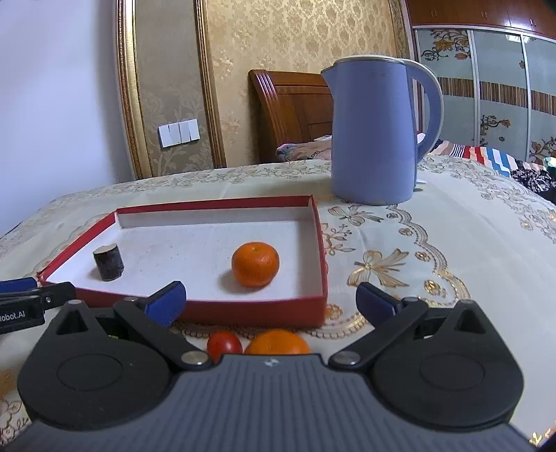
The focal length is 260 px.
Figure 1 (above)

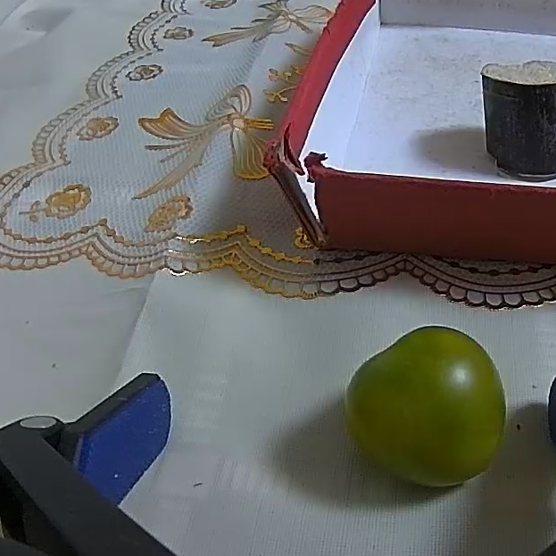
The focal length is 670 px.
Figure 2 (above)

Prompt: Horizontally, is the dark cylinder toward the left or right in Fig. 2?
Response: right

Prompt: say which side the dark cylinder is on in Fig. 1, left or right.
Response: left

